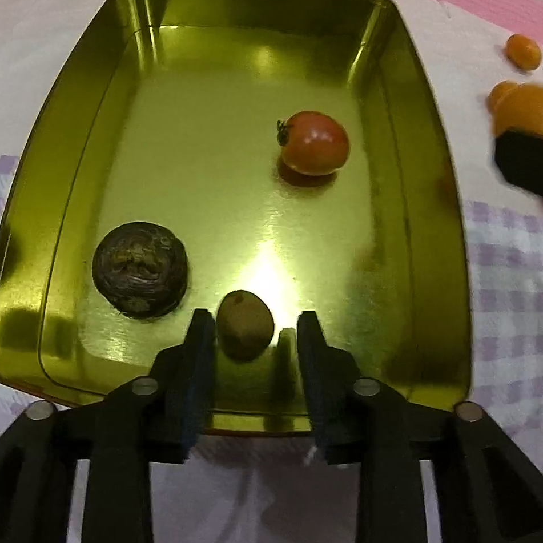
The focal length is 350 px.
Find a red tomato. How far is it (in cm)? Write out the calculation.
Pixel: (315, 143)
Opposite edges: (278, 143), (348, 143)
Apparent span = 348 - 278 = 70 px
Physical span ≈ 3.3 cm
Depth = focal length × physical span / apparent span = 350 × 3.3 / 70 = 16.5 cm
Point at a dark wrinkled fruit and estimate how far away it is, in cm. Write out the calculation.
Pixel: (140, 270)
Opposite edges: (140, 221), (140, 319)
Apparent span = 319 - 221 = 98 px
Physical span ≈ 3.9 cm
Depth = focal length × physical span / apparent span = 350 × 3.9 / 98 = 13.9 cm
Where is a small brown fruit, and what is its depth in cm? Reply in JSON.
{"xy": [245, 324], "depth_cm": 12.4}
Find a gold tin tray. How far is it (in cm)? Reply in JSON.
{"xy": [451, 184], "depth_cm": 12.6}
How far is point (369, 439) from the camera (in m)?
0.06
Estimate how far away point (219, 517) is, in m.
0.11
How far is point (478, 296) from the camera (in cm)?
15.6
